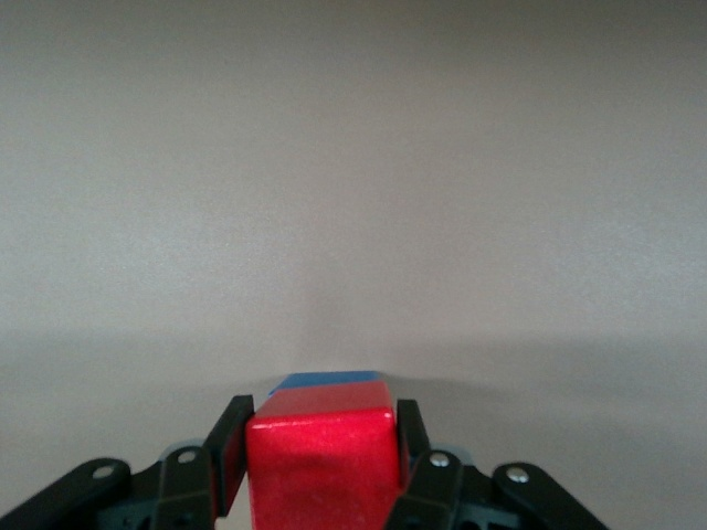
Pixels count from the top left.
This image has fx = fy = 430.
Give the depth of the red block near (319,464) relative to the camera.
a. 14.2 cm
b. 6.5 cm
a. 14.2 cm
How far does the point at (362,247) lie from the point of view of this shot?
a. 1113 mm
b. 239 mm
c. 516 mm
b. 239 mm
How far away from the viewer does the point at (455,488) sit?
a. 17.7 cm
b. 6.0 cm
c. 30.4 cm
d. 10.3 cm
d. 10.3 cm
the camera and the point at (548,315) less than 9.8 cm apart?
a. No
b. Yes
a. No
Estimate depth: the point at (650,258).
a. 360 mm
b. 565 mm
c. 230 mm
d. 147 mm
c. 230 mm
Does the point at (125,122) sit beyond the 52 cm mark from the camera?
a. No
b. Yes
a. No
